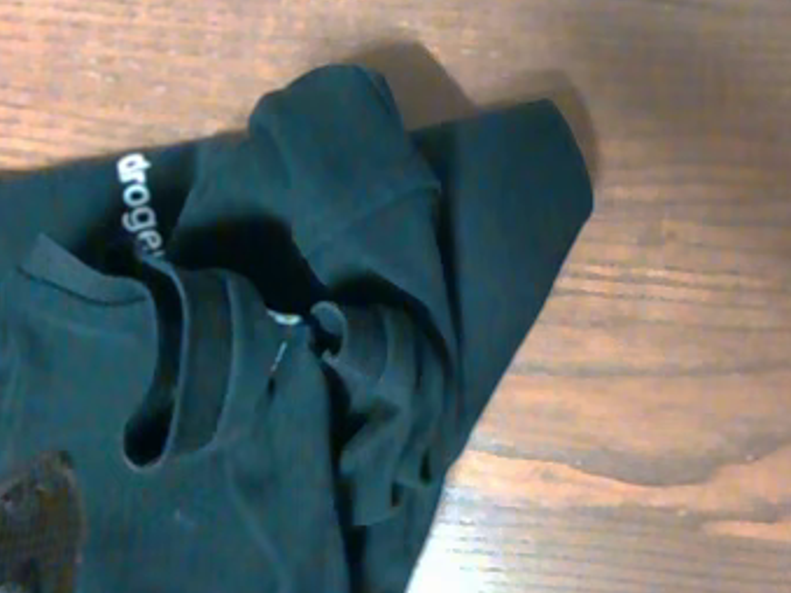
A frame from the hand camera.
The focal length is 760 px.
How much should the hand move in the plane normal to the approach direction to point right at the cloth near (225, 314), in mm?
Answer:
left by 69 millimetres and down by 55 millimetres
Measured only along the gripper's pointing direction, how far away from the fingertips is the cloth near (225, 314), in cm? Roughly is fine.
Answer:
roughly 14 centimetres
